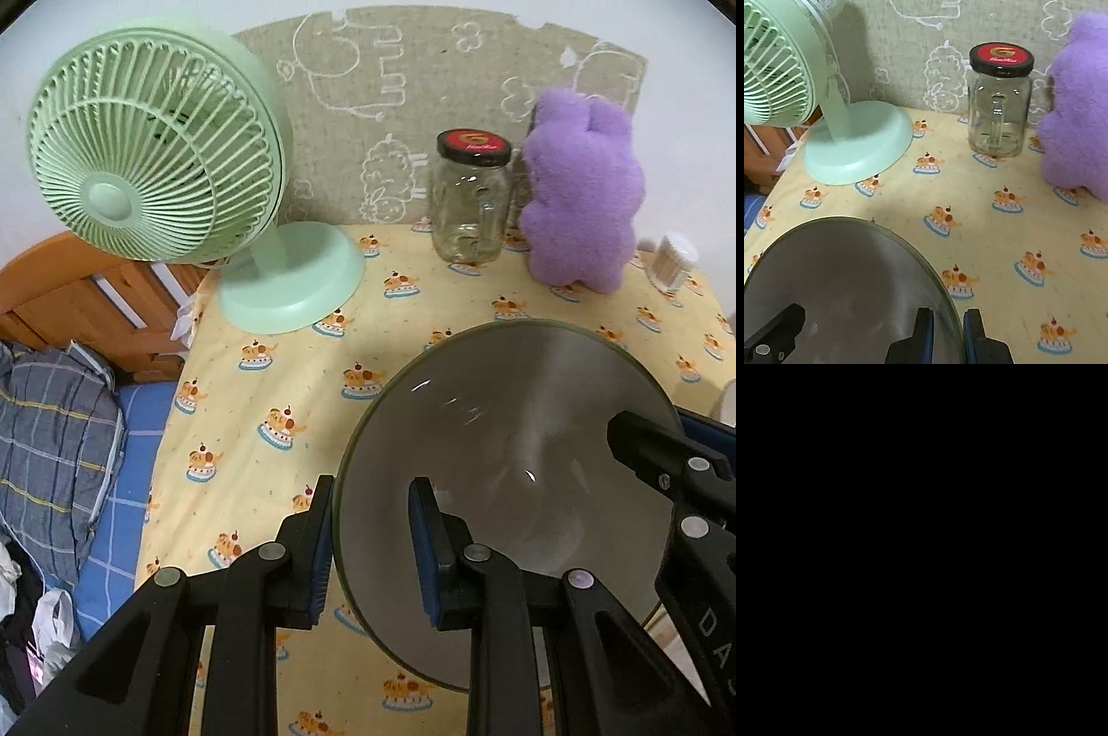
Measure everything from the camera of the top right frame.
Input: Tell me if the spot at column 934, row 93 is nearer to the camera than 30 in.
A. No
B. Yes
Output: B.
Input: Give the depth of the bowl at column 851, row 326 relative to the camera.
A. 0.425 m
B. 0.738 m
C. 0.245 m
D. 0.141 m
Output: D.
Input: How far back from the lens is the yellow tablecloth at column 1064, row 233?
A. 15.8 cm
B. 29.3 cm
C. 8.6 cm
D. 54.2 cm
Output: B.
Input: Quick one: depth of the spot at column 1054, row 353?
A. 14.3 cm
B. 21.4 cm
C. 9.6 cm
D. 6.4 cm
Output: B.
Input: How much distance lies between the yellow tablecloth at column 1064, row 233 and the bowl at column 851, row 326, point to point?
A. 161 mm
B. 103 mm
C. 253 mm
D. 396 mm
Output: C.
